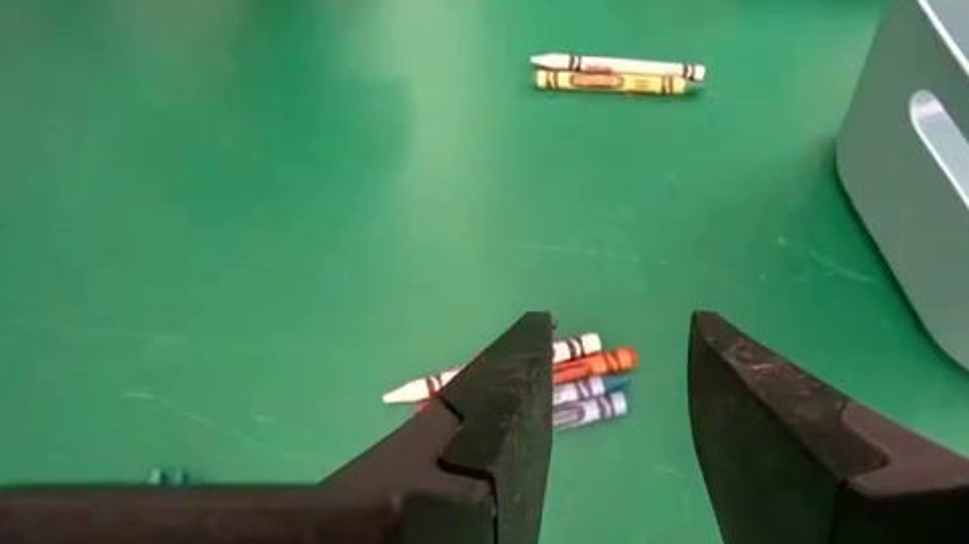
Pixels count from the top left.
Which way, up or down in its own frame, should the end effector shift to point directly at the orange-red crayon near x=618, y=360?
To aim directly at the orange-red crayon near x=618, y=360, the end effector must shift, in its own frame, down.
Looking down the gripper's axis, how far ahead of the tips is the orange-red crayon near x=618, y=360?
The along-axis distance from the fingertips to the orange-red crayon near x=618, y=360 works out to 14.7 centimetres.
